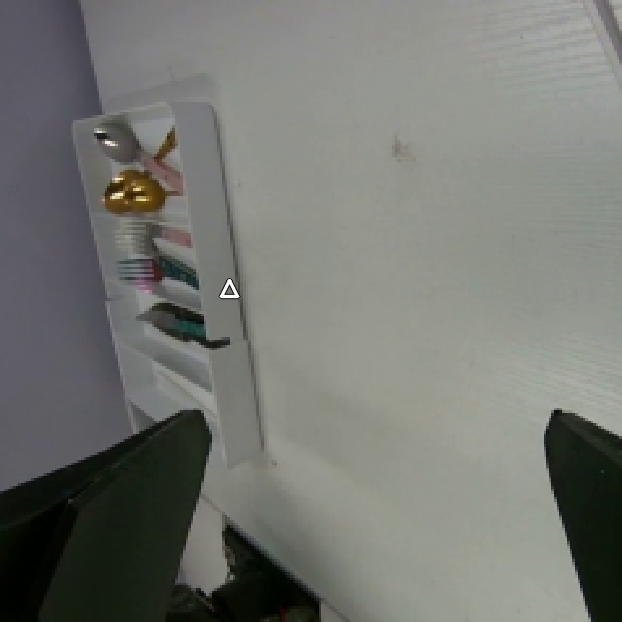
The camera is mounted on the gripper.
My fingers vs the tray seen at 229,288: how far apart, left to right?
13.4 cm left
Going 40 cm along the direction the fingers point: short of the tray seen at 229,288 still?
nope
